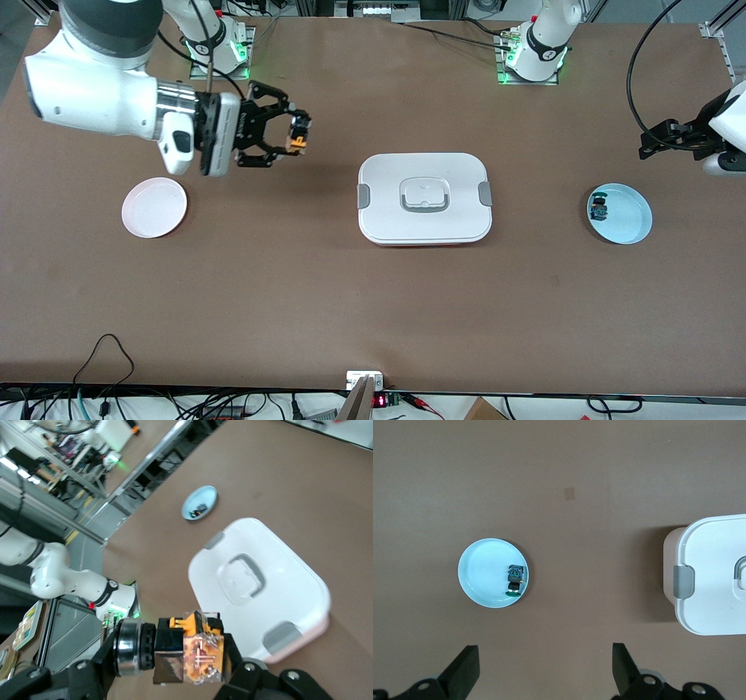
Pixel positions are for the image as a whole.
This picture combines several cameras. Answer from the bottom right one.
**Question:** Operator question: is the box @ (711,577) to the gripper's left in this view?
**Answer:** nope

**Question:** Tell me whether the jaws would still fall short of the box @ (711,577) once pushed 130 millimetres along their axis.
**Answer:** yep

